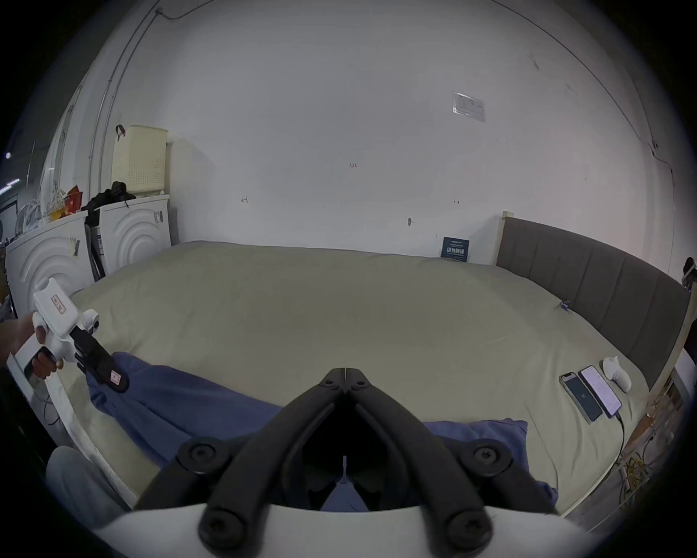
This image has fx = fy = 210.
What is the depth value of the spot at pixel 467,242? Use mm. 1113 mm
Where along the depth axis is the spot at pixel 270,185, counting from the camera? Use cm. 105.5 cm
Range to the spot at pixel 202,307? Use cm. 43.0 cm
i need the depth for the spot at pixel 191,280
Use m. 0.571 m
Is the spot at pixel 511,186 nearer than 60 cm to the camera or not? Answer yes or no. no
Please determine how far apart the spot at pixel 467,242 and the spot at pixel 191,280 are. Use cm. 138.5 cm
